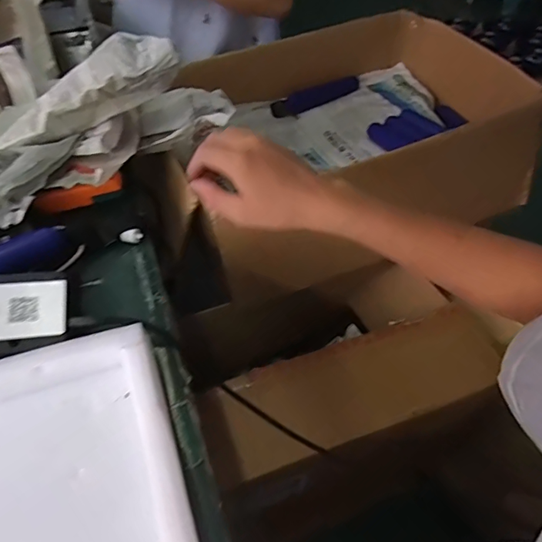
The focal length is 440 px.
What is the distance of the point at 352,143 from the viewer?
2.700ft

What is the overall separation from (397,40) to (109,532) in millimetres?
994

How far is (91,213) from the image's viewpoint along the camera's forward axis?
517 mm

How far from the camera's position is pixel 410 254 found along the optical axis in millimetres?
387

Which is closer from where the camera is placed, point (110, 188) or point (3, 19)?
point (110, 188)

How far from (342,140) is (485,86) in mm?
260

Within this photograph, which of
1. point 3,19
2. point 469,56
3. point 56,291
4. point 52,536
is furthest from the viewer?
point 3,19

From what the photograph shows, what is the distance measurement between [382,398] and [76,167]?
47.9cm

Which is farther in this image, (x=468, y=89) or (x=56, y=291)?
(x=468, y=89)

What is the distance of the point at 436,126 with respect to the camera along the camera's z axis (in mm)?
799

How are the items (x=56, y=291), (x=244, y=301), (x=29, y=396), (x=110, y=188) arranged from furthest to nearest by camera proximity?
(x=244, y=301), (x=110, y=188), (x=56, y=291), (x=29, y=396)

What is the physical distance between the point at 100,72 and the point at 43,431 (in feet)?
1.272

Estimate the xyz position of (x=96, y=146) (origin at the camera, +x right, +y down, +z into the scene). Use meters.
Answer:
(-0.213, -0.151, 0.541)

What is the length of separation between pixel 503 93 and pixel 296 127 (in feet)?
1.199

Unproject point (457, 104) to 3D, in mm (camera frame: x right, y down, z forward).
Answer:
(369, -330, 880)

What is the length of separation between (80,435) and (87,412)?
1.8 centimetres

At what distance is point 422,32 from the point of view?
0.868 m

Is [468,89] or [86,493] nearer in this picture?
[86,493]

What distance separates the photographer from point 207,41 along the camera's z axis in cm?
93.9

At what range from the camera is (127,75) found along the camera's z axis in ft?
1.670

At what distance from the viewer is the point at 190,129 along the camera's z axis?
1.952 ft

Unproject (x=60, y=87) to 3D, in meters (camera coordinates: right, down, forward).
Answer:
(-0.247, -0.216, 0.521)

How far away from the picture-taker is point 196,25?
0.918 meters
